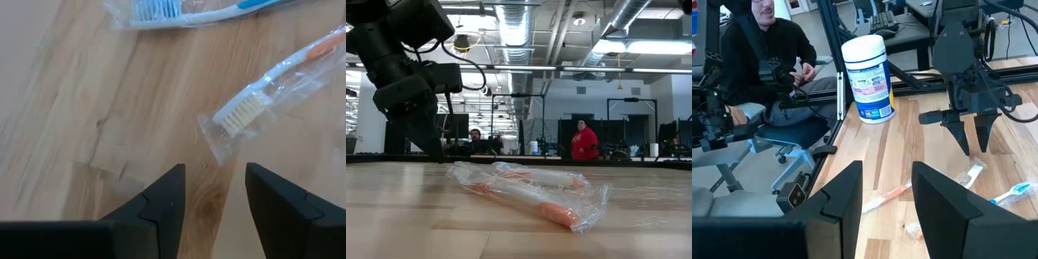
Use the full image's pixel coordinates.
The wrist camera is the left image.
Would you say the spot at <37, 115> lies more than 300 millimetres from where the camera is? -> No.
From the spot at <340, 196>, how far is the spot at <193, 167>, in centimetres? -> roughly 8 centimetres
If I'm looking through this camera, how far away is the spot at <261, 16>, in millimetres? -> About 145 millimetres from the camera.
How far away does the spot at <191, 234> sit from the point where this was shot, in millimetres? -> 121 millimetres from the camera.
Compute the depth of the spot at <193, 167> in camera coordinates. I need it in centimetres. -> It's roughly 13 centimetres from the lens.
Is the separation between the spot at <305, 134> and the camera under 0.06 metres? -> No.
